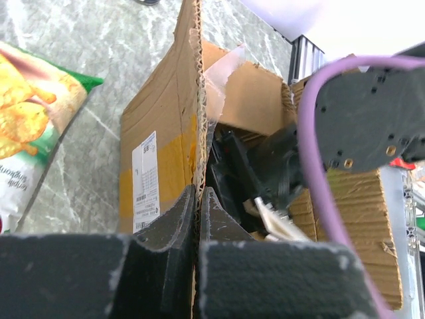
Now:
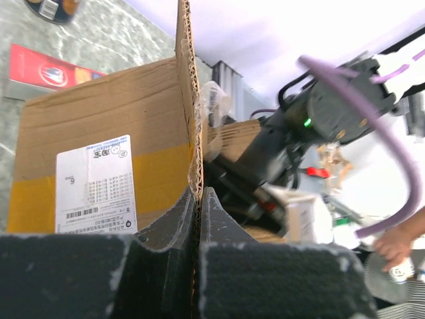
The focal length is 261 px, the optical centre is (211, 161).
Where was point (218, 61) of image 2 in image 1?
[299, 35]
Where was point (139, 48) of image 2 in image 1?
[220, 26]
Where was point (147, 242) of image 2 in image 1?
on the gripper
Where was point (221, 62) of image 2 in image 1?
[302, 37]
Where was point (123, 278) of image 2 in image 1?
on the gripper
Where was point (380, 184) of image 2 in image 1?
out of view
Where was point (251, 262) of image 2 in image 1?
on the gripper
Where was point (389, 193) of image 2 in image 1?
out of view
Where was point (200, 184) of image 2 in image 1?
moved
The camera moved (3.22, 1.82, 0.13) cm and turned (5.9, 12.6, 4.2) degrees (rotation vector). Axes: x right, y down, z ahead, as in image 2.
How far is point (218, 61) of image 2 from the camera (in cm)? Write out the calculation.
In image 1: (299, 35)
Lens distortion: small
Without the rotation = (299, 35) rotated by (-5.9, -12.6, -4.2) degrees = (229, 68)
Disparity in x = 229 − 218 = 11 px
Pixels from centre = 229 − 211 = 18 px
Depth = (focal length × move right − pixels from centre × move ahead) / disparity = (261 × 3.22 − 18 × 0.13) / 11 = (840.42 − 2.34) / 11 = 838.08 / 11 = 76.2 cm
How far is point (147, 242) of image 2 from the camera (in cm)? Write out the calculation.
In image 1: it moves with the camera, so can't triangulate
Depth by eye ≈ 7.2 cm
